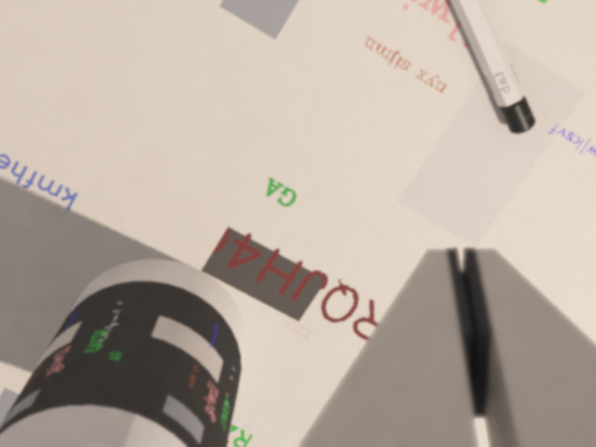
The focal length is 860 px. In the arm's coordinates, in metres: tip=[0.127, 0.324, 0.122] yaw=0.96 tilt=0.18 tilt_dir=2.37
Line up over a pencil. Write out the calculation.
Pencil: pixel (476, 20)
Where the gripper would land: (404, 103)
Offset right in the picture: about 0.019 m
Offset up in the picture: about 0.025 m
Picture right, in the arm's axes = (cos(yaw), sin(yaw)) = (cos(0.96), sin(0.96)) = (0.574, 0.819)
Picture up, in the arm's axes = (-sin(yaw), cos(yaw)) = (-0.819, 0.574)
Move = offset right * picture right + offset up * picture up = 0.019 * (0.574, 0.819) + 0.025 * (-0.819, 0.574) = (-0.010, 0.030) m
New position = tip + move = (0.127, 0.324) + (-0.010, 0.030) = (0.117, 0.354) m
Length of the move = sqrt((-0.010)^2 + 0.030^2) = 0.032 m
Lined up before the move (within 0.02 m)? 0.032 >= 0.02, so no
